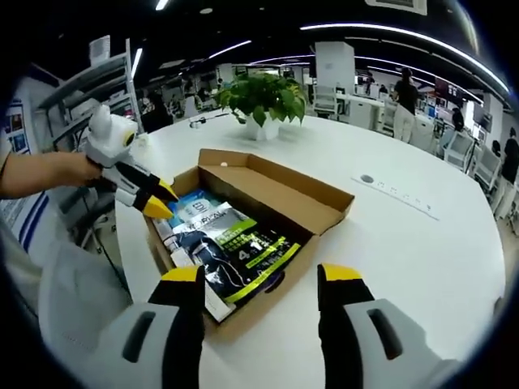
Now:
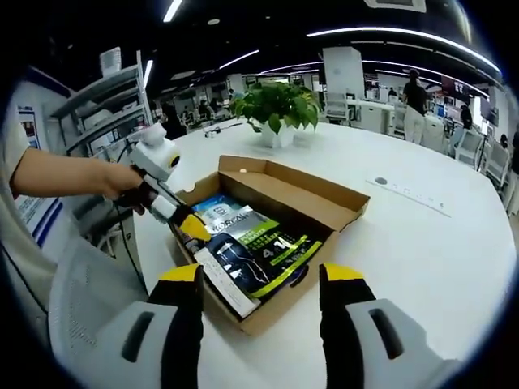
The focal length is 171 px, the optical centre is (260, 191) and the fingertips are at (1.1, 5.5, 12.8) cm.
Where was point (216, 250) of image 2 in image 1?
[191, 249]
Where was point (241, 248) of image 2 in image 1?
[217, 248]
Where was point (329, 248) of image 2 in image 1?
[309, 251]
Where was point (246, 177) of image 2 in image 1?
[225, 172]
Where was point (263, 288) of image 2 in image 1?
[238, 292]
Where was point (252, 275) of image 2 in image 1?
[227, 278]
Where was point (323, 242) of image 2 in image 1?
[303, 245]
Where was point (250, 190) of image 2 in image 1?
[228, 186]
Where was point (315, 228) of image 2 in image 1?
[294, 229]
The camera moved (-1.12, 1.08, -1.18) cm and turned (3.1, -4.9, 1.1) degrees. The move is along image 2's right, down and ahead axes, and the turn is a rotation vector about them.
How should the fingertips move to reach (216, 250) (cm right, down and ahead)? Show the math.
Match in image 1: (191, 249)
Lens distortion: too large to triangulate
Estimated depth ≈ 22.2 cm
Right of the camera ≈ -6.1 cm
Down from the camera ≈ 8.1 cm
From the fingertips = (right, down, depth) - fingertips = (-6.1, 8.1, 22.2) - (1.1, 5.5, 12.8) = (-7.2, 2.6, 9.4) cm
Is that point where the fingertips would close? no
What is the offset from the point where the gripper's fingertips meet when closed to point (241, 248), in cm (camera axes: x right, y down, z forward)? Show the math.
Match in image 1: (217, 248)
Lens distortion: too large to triangulate
Estimated depth ≈ 22.0 cm
Right of the camera ≈ -2.5 cm
Down from the camera ≈ 7.6 cm
From the fingertips = (right, down, depth) - fingertips = (-2.5, 7.6, 22.0) - (1.1, 5.5, 12.8) = (-3.6, 2.1, 9.2) cm
Is that point where the fingertips would close? no
